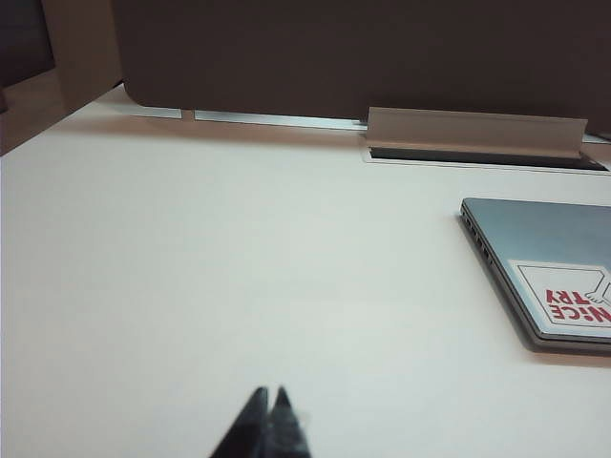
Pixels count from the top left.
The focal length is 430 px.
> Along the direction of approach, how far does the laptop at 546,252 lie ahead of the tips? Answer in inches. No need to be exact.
Approx. 12 inches.
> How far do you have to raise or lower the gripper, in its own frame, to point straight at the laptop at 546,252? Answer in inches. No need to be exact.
Down 6 inches.
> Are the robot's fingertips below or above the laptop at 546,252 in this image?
Below.
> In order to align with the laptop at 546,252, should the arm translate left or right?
Right.
